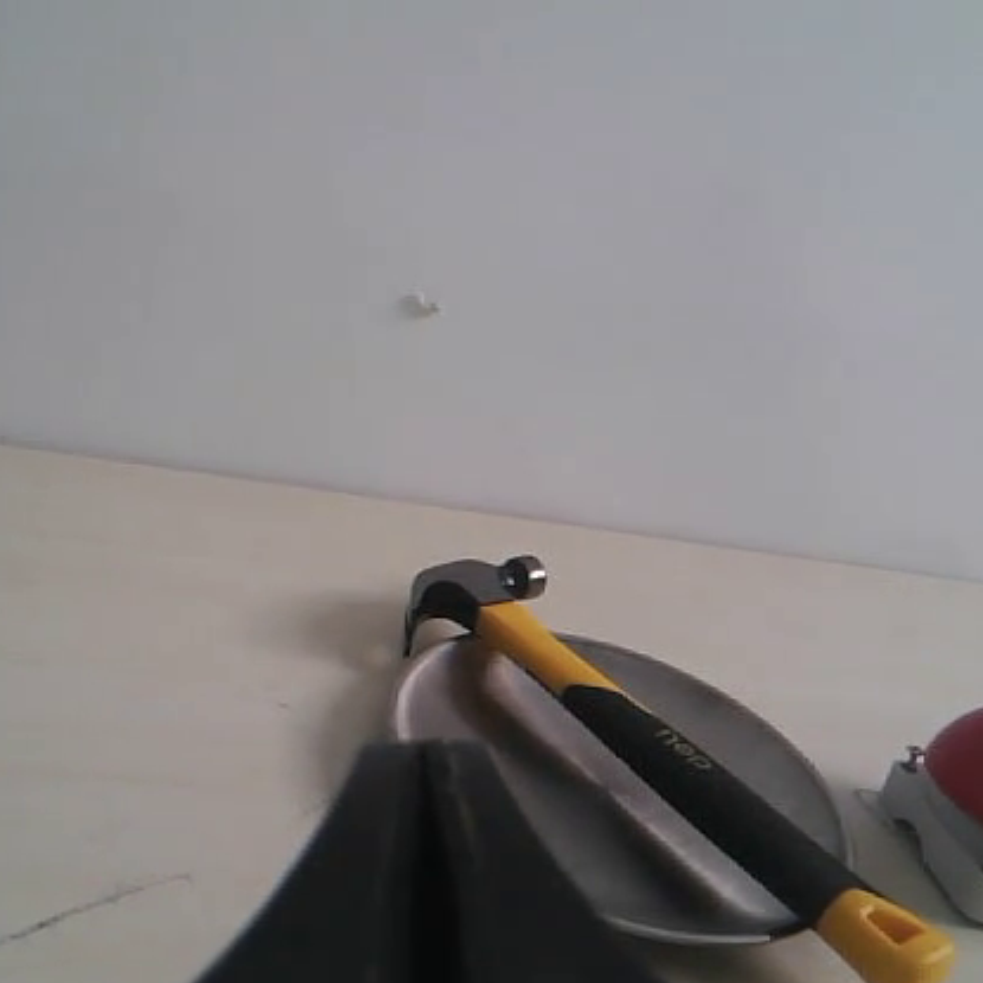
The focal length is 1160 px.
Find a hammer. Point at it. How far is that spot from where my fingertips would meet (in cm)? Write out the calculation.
Where the fingertips would meet: pixel (436, 825), depth ≈ 12.0 cm
Hammer: pixel (894, 948), depth ≈ 38.7 cm
Ahead = object depth - fingertip depth = 38.7 - 12.0 = 26.7 cm
Right of the fingertips ≈ 15.4 cm
Down from the fingertips ≈ 11.1 cm
Distance = sqrt(ahead^2 + right^2 + down^2) = sqrt(26.7^2 + 15.4^2 + 11.1^2) = 32.8 cm
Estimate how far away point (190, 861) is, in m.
0.41
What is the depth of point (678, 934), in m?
0.41
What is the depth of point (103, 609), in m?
0.54
